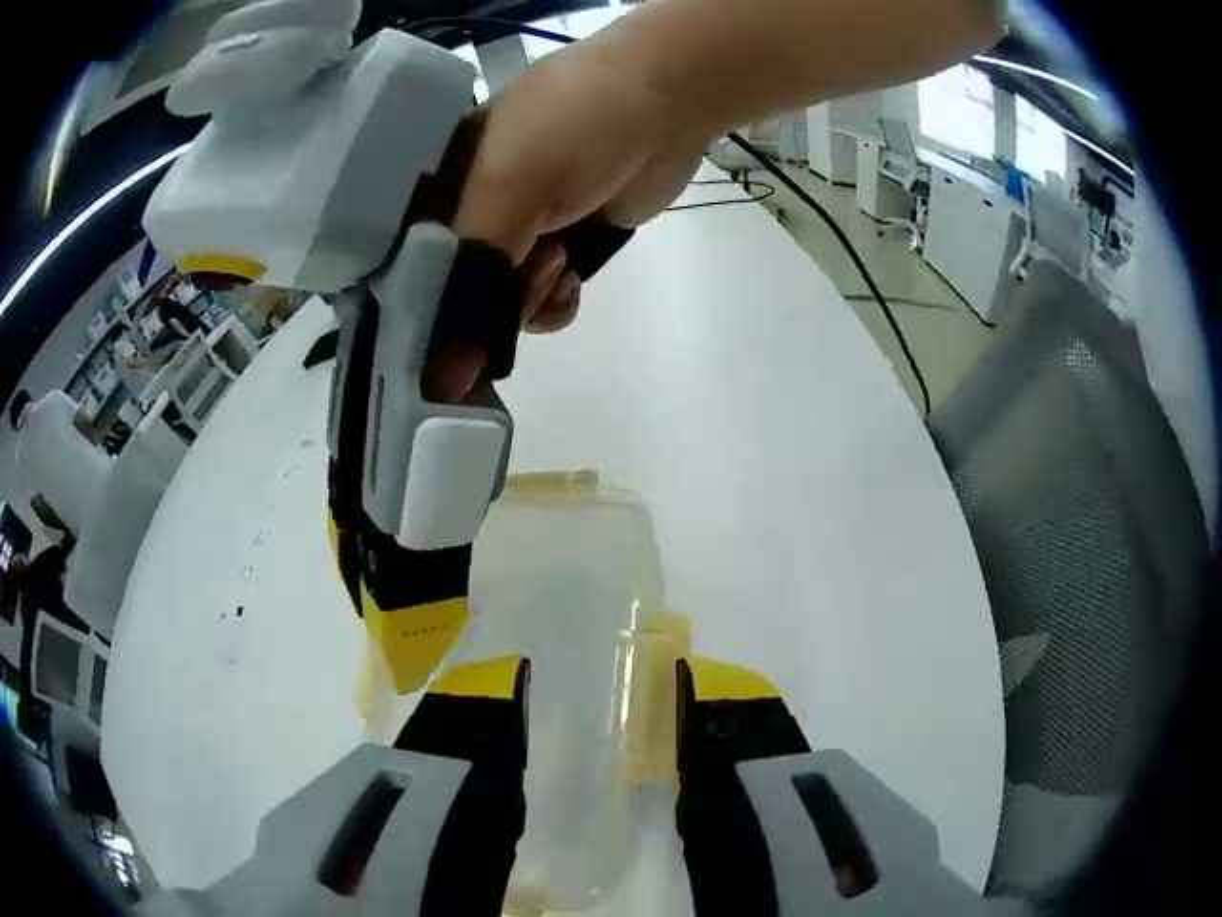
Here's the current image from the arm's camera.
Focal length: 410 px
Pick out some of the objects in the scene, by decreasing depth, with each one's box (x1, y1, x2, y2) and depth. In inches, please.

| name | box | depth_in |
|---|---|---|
| white cabinet | [855, 139, 913, 220] | 86.2 |
| clear plastic container | [365, 472, 689, 915] | 9.0 |

